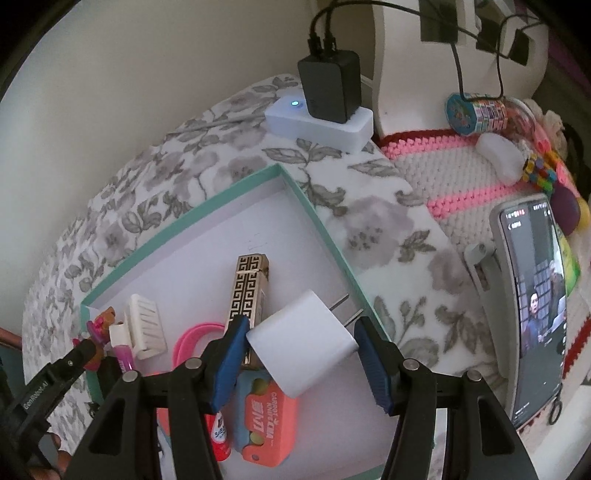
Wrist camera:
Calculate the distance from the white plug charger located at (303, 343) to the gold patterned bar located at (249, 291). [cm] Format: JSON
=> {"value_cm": 5.7}
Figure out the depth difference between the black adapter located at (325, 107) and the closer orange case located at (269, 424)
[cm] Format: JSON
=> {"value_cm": 6.0}
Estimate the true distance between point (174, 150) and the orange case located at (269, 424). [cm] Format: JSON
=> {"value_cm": 35.3}
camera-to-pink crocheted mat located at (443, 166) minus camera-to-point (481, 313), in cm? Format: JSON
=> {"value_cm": 6.1}
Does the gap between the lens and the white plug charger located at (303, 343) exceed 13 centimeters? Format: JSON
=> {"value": false}
